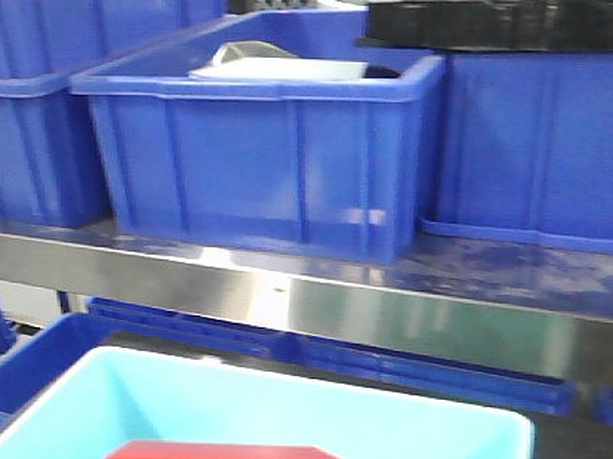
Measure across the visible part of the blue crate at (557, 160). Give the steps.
True size ≈ 17.2 cm
Edge pixels: (557, 246), (559, 54)
Size in pixels = √((559 − 557)² + (246 − 54)²) = 192 px
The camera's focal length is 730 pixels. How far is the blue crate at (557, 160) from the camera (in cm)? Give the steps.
Distance from the camera = focal length × true size / size in pixels = 730 × 17.2 / 192 = 65.4 cm
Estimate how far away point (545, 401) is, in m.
0.997
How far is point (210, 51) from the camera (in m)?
0.900
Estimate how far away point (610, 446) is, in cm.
57.8
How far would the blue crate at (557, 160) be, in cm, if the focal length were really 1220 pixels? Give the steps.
Distance from the camera = focal length × true size / size in pixels = 1220 × 17.2 / 192 = 109.3 cm
